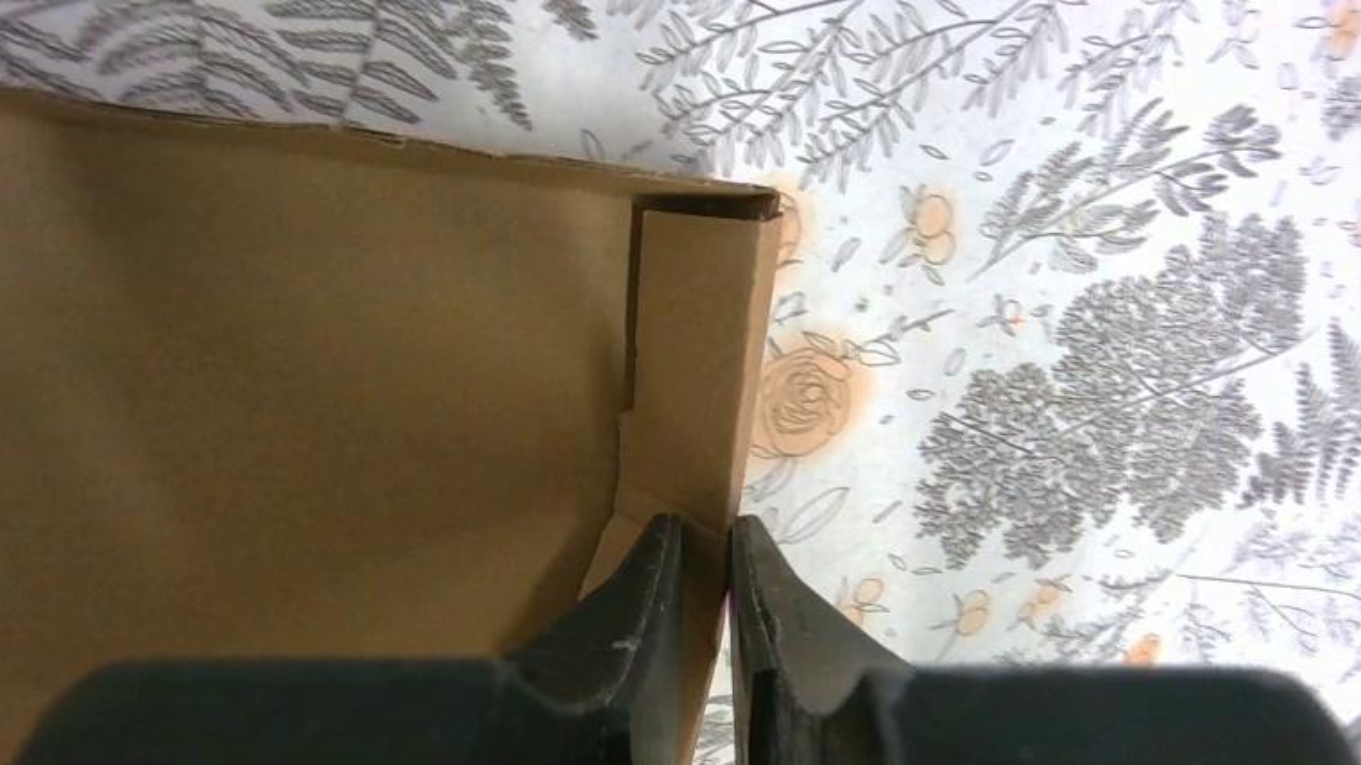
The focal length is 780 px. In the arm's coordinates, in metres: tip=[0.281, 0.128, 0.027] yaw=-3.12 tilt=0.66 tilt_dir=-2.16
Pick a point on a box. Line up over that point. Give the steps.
Box: at (353, 362)
Spot straight below the gripper: (707, 534)
Offset right in the image ≈ -0.057 m
Offset up in the image ≈ 0.035 m
Image right, in the arm's axes = (cos(yaw), sin(yaw)) = (cos(-3.12), sin(-3.12)) = (-1.000, -0.022)
Image up, in the arm's axes = (-sin(yaw), cos(yaw)) = (0.022, -1.000)
Move = offset right * image right + offset up * image up = -0.057 * (-1.000, -0.022) + 0.035 * (0.022, -1.000) = (0.058, -0.034) m
New position = tip + move = (0.281, 0.128) + (0.058, -0.034) = (0.339, 0.094) m
Length of the move = sqrt(0.058^2 + (-0.034)^2) = 0.067 m
Lined up before moving (within 0.02 m)? 0.067 >= 0.02, so no
